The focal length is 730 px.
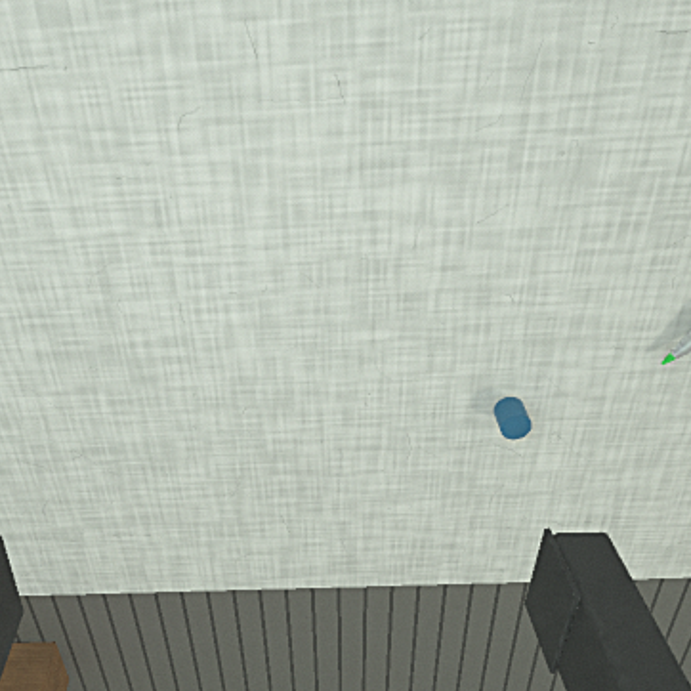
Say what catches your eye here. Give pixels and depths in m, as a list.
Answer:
- cap [512, 418]: 0.405 m

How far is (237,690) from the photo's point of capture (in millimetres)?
1596

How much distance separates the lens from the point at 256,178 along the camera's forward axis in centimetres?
34.6

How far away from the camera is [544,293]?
387 millimetres

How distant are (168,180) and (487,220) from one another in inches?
6.03

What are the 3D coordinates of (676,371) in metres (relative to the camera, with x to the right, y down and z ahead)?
(0.180, 0.015, 0.417)

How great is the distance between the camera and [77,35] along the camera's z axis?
31.0 cm

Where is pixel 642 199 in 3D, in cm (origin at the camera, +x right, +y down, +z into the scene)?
(13.9, -6.8, 36.5)

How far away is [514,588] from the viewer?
4.795 ft

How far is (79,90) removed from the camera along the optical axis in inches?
12.62

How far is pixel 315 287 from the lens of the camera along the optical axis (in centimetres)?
37.7

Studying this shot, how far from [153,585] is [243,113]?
12.60 inches

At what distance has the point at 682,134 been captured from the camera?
13.80 inches
